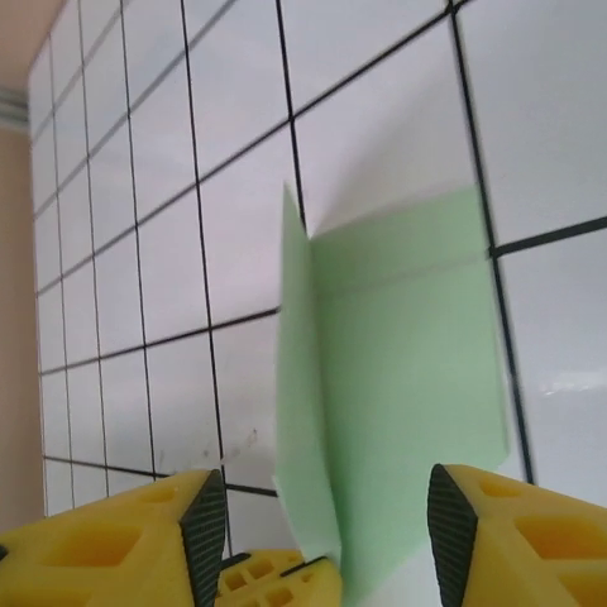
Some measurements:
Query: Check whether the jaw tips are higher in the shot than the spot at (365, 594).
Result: Yes.
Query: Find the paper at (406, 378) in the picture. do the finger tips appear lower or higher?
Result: Lower.
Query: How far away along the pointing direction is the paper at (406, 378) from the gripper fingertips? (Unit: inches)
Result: Approx. 4.3 inches.
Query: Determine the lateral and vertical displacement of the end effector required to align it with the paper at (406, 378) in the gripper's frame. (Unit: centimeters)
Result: Right 3.6 centimeters, down 4.9 centimeters.
